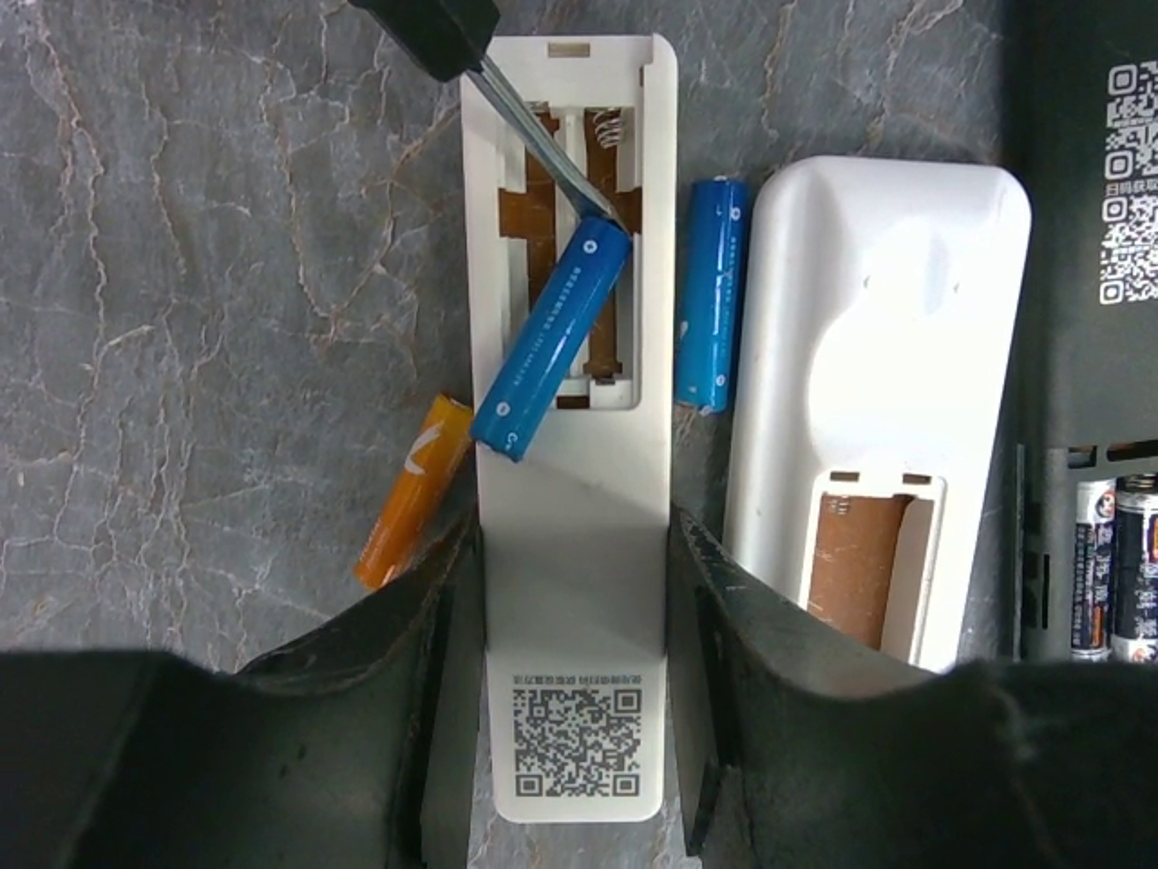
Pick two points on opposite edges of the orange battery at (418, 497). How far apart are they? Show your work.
Real size: about 1.0 cm
Edges: (393, 485), (438, 507)
Apparent size = sqrt((438 - 393)^2 + (507 - 485)^2) = 50 px
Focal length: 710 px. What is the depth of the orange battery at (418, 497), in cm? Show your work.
Depth = focal length * real size / apparent size = 710 * 1.0 / 50 = 14.2 cm
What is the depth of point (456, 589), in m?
0.103
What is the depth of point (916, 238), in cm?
12.0
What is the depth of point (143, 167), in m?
0.135
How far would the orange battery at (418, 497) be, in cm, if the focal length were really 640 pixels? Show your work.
Depth = focal length * real size / apparent size = 640 * 1.0 / 50 = 12.8 cm
